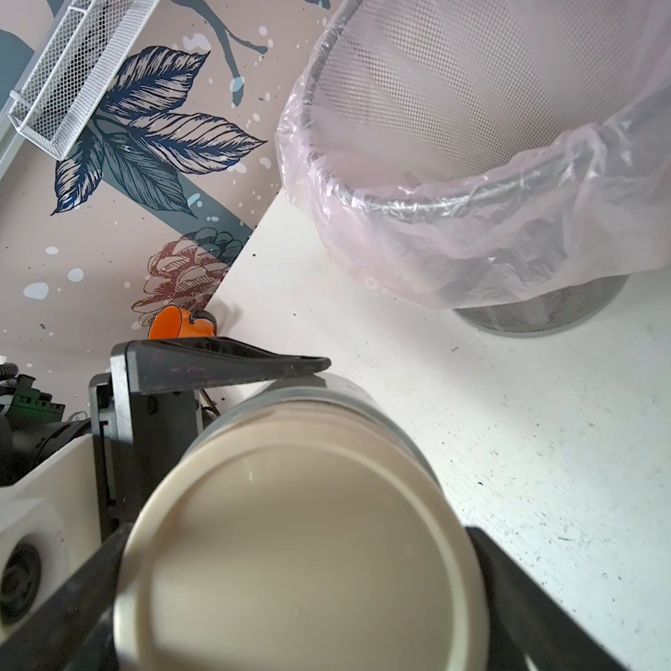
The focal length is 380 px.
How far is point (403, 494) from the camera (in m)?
0.077
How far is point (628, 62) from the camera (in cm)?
27.5
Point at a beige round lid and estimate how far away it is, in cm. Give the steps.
Location: (300, 557)
Endpoints: (130, 536), (466, 536)
Size in the image = 466 - 130 = 336 px
True size ~ 6.9 cm
Depth = focal length * true size / size in the image = 380 * 6.9 / 336 = 7.8 cm
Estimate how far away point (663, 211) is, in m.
0.175
